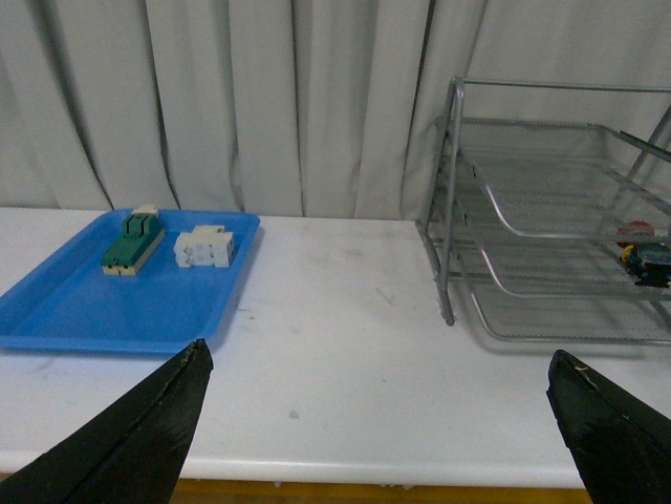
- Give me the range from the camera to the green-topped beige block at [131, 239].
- around 24.4 inches
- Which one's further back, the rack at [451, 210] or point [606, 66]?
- point [606, 66]
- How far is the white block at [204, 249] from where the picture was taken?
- around 23.5 inches
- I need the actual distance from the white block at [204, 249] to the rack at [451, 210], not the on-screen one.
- around 13.5 inches
